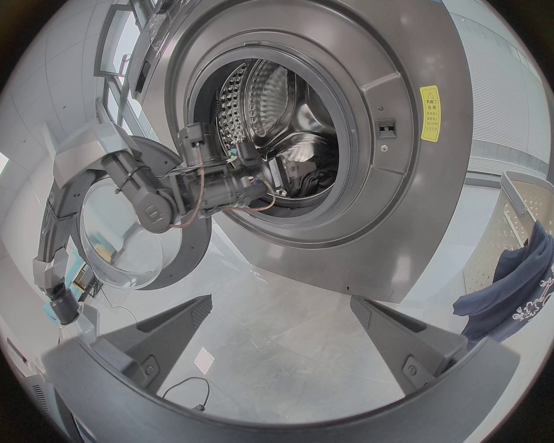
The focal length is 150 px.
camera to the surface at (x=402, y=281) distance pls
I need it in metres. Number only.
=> 0.256
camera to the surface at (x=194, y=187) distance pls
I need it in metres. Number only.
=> 0.193
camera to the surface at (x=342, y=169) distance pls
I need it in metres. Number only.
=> 0.177
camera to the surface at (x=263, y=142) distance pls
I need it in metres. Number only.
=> 0.542
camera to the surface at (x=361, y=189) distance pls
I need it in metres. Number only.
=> 0.183
